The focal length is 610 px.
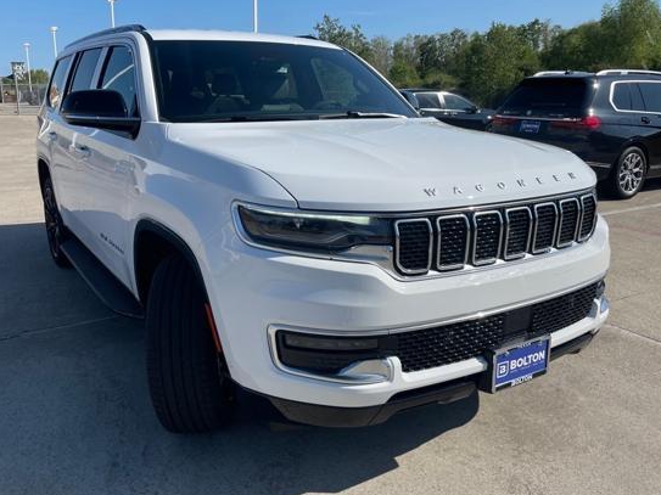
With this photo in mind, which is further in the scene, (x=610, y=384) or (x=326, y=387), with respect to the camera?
(x=610, y=384)

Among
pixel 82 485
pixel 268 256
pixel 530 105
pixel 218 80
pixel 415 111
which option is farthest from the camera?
pixel 530 105

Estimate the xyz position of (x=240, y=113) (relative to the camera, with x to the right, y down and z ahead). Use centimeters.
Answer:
(-49, -73, 329)

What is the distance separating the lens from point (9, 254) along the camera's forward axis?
6.02m

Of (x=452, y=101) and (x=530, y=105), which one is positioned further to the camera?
(x=452, y=101)

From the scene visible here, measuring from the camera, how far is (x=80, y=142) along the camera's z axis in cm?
404

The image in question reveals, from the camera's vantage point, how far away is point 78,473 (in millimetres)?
2672

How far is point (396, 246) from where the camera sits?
2.18 meters

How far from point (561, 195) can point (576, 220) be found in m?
0.19

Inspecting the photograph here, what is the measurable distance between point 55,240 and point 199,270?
368cm

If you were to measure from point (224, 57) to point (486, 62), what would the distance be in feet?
179

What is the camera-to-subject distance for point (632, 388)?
3577 millimetres

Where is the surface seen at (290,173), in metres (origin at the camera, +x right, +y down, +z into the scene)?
(-0.15, -0.27, 2.24)

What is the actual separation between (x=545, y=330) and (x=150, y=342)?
1.73 metres

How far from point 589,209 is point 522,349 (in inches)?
33.1

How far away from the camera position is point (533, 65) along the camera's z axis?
58.1 metres

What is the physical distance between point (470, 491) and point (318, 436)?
76 centimetres

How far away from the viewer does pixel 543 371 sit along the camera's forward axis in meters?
2.66

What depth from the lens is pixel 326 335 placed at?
2135 millimetres

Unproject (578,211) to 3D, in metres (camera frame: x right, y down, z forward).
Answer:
(1.13, -0.17, 2.83)

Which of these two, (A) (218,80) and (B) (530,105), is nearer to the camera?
(A) (218,80)

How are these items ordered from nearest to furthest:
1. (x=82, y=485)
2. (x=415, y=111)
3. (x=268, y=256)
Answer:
(x=268, y=256), (x=82, y=485), (x=415, y=111)

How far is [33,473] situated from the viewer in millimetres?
2664
